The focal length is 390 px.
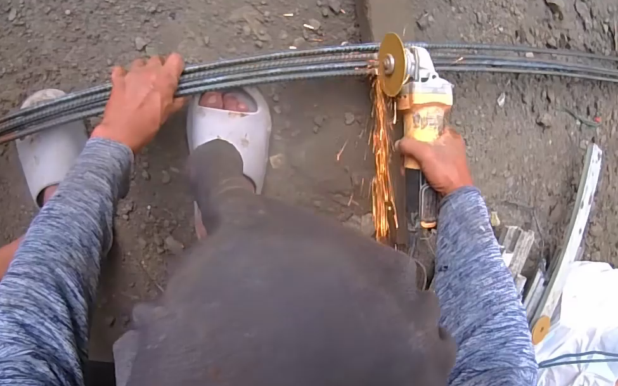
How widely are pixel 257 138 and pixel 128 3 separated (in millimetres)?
286

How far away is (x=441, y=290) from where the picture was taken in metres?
0.47

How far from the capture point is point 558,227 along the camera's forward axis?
87.9 cm

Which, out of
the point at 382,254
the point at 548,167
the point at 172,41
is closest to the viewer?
the point at 382,254

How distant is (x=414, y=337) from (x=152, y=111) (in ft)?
1.31

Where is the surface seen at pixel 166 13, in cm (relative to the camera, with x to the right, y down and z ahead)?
(-20.8, -26.8, 50.5)

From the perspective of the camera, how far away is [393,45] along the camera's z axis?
1.573 ft

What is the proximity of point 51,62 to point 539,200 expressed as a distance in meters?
1.03

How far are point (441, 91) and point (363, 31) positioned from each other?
0.17 meters

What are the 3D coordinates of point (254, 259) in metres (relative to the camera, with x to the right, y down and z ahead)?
(-0.016, 0.020, 0.116)

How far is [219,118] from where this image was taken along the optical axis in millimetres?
518

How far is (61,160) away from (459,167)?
1.776 feet

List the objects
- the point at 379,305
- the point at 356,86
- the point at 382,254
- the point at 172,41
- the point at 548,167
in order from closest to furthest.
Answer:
the point at 379,305, the point at 382,254, the point at 172,41, the point at 356,86, the point at 548,167

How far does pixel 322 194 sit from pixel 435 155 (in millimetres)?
217

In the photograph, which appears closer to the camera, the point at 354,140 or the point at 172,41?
the point at 172,41

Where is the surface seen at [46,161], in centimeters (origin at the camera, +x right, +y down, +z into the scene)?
(-36.7, -5.1, 45.6)

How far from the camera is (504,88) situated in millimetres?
705

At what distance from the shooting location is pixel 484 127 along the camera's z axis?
0.72 metres

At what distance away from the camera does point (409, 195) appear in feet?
1.80

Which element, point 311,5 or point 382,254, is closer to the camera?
point 382,254

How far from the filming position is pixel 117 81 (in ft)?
1.38

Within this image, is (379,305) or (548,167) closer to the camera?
(379,305)

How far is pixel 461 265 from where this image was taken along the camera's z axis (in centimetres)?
45.4
